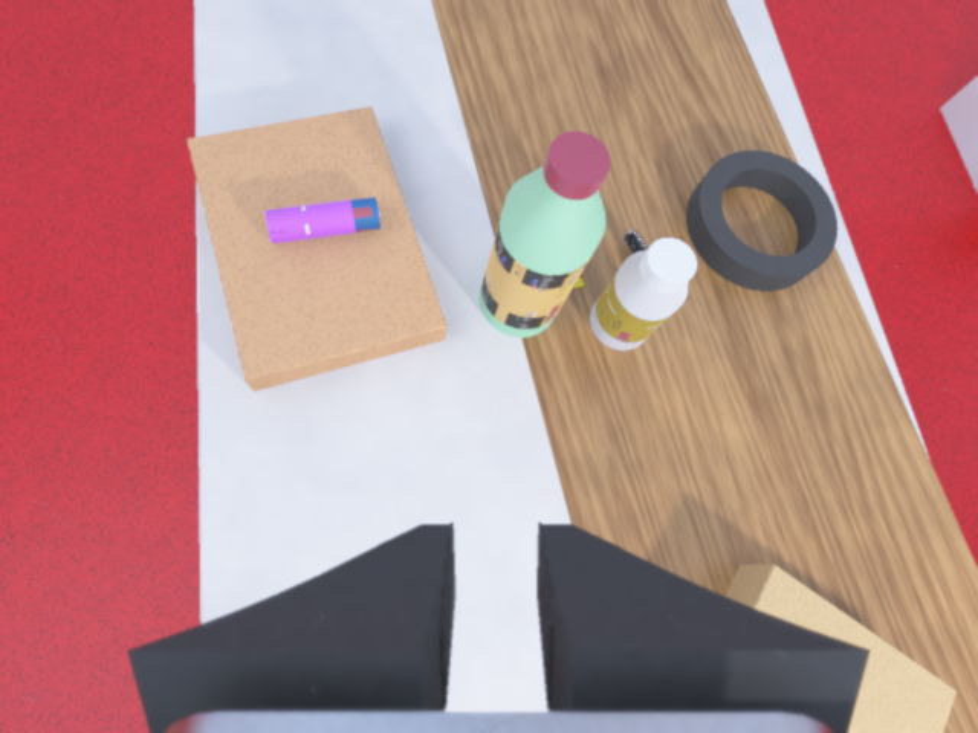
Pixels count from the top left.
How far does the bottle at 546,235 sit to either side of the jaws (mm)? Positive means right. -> +27
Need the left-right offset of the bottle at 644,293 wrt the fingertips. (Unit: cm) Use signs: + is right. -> +9.0
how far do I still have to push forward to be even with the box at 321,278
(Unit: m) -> 0.302
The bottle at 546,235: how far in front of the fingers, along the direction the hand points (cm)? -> 22.9
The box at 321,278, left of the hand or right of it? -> left
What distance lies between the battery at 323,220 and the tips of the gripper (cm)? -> 32.6
